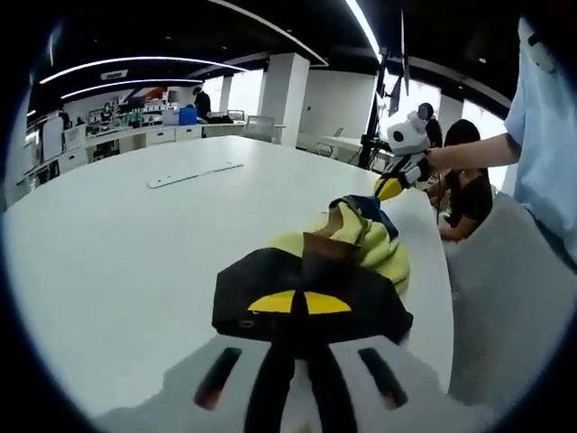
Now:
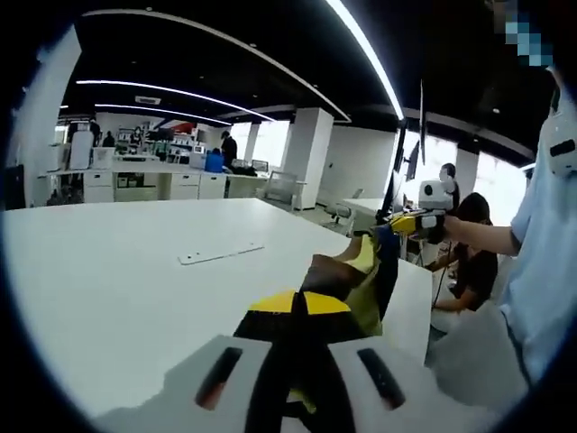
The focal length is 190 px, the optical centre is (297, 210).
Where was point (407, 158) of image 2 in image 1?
[388, 93]
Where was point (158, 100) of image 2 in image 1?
[124, 72]
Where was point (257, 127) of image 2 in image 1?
[230, 80]
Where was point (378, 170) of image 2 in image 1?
[358, 110]
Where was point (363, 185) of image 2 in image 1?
[344, 124]
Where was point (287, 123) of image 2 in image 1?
[260, 71]
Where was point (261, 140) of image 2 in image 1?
[235, 91]
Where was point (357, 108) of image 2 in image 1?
[334, 53]
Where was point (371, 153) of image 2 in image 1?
[351, 95]
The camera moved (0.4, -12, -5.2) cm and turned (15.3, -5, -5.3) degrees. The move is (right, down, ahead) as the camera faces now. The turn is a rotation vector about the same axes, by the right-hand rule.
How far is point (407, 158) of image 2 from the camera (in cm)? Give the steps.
Match in image 1: (388, 93)
Lens distortion: too large to triangulate
Depth by eye ≈ 172.3 cm
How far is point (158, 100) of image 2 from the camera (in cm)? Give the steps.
Match in image 1: (124, 72)
Lens distortion: too large to triangulate
Depth by eye ≈ 414.7 cm
